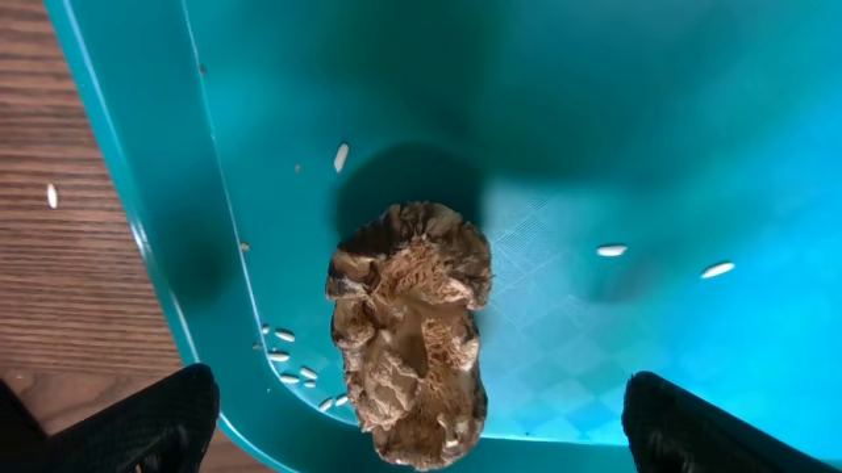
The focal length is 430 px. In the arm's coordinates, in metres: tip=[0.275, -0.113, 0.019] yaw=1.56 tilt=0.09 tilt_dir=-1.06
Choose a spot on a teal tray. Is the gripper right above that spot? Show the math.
Teal tray: pixel (600, 122)
Spot straight below the gripper: (419, 381)
Gap right in the picture: about 0.035 m
Gap up in the picture: about 0.054 m
Picture right, in the arm's axes = (cos(yaw), sin(yaw)) = (cos(1.56), sin(1.56)) = (0.011, 1.000)
Picture up, in the arm's axes = (-sin(yaw), cos(yaw)) = (-1.000, 0.011)
Move = gap right * picture right + gap up * picture up = 0.035 * (0.011, 1.000) + 0.054 * (-1.000, 0.011) = (-0.054, 0.036) m
Goal = tip + move = (0.275, -0.113) + (-0.054, 0.036) = (0.221, -0.077) m
Length of the move = sqrt((-0.054)^2 + 0.036^2) = 0.065 m
Lined up (within 0.02 m)? 0.065 >= 0.02, so no
